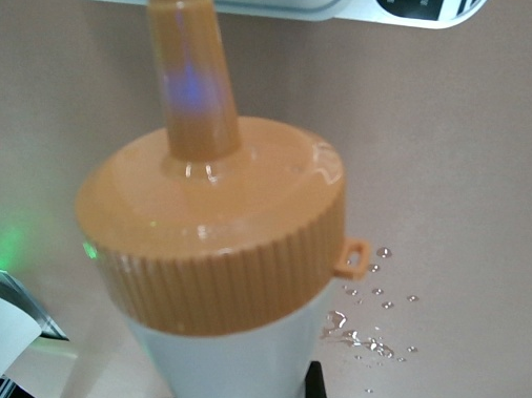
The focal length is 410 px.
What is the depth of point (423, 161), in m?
0.265
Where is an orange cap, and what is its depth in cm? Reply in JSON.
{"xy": [212, 239], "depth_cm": 6.7}
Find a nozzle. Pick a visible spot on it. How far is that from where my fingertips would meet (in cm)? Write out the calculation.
Where the fingertips would meet: pixel (260, 383), depth ≈ 16.4 cm
Nozzle: pixel (192, 78), depth ≈ 7.0 cm
Ahead = object depth − fingertip depth = 7.0 − 16.4 = -9.4 cm
Right of the fingertips ≈ -0.6 cm
Down from the fingertips ≈ -8.7 cm
Total distance = √(ahead² + right² + down²) = √((-9.4)² + (-0.6)² + (-8.7)²) = 12.8 cm
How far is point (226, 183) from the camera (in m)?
0.077
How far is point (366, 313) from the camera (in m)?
0.415
